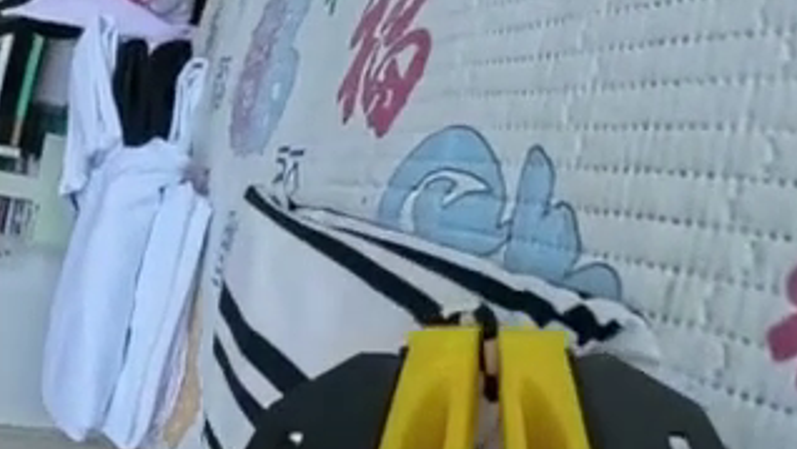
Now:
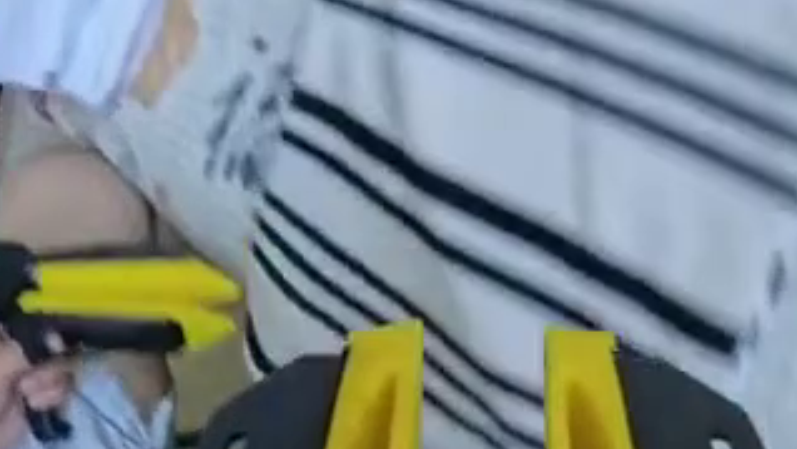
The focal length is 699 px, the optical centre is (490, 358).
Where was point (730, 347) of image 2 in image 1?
out of view
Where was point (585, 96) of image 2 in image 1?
out of view
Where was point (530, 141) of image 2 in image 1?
out of view
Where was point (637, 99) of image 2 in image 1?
out of view
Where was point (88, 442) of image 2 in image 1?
out of view
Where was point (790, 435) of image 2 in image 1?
out of view
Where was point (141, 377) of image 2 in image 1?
out of view
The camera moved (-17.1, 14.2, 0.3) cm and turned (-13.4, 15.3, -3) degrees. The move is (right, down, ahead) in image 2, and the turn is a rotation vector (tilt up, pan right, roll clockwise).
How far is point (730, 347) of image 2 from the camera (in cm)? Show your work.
Match in image 1: out of view, so can't triangulate
Estimated depth ≈ 24.1 cm
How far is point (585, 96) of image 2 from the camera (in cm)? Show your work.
Match in image 1: out of view, so can't triangulate
Estimated depth ≈ 26.3 cm
